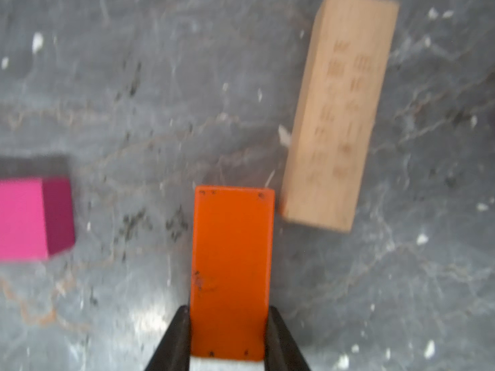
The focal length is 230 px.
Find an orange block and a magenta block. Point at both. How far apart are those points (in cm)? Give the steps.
Orange block: pixel (237, 270), depth ≈ 8.0 cm
Magenta block: pixel (7, 220), depth ≈ 8.2 cm
Difference across the image ≈ 8.5 cm
Depth difference = 8.2 - 8.0 = 0.2 cm
Total distance = √(difference across the image² + depth difference²) = √(8.5² + 0.2²) = 8.5 cm
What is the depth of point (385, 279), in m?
0.095
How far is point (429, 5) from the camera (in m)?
0.088
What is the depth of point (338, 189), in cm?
7.9
